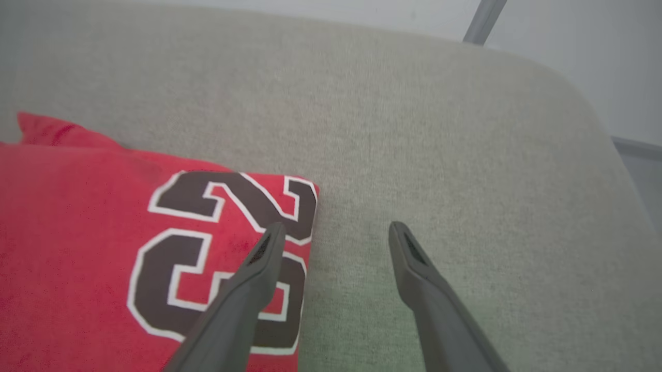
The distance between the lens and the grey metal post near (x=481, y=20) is 17.7 inches.
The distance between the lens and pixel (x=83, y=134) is 6.3 inches.
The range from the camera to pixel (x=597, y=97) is 22.3 inches.
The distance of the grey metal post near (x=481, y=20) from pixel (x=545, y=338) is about 20.3 inches.
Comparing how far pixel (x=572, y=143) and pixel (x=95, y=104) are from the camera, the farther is pixel (x=572, y=143).
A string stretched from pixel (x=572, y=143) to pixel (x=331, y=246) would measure 10.3 inches.
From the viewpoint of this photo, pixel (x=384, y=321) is 5.7 inches away.
